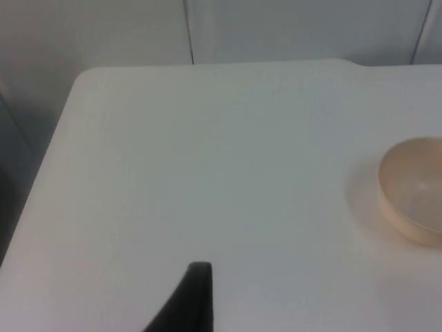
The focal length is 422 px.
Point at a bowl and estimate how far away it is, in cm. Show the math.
Pixel: (415, 190)
Edge pixels: (409, 139), (409, 238)
Span in pixels = 238 - 139 = 99 px
True span ≈ 12.7 cm
Distance = focal length * true span / span in pixels = 422 * 12.7 / 99 = 54.1 cm
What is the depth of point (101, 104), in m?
0.728
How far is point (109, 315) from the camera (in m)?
0.481
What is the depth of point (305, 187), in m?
0.583
